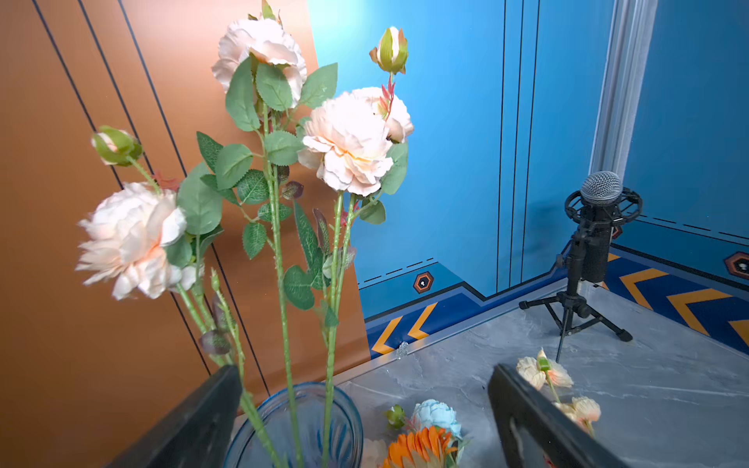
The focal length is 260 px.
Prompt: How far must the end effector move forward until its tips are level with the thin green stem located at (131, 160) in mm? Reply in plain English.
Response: About 159 mm, forward only.

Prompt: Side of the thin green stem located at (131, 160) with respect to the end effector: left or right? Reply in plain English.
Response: It's left for the thin green stem located at (131, 160).

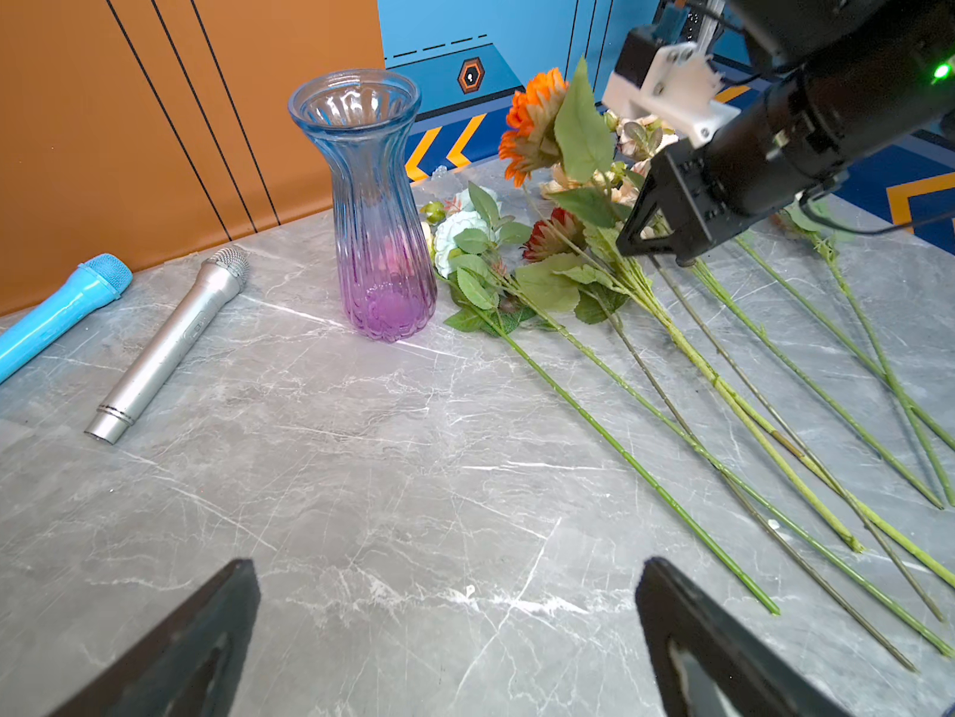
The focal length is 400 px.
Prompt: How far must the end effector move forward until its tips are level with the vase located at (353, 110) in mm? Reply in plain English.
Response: About 319 mm, forward only.

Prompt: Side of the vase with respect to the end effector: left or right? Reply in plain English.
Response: It's left for the vase.

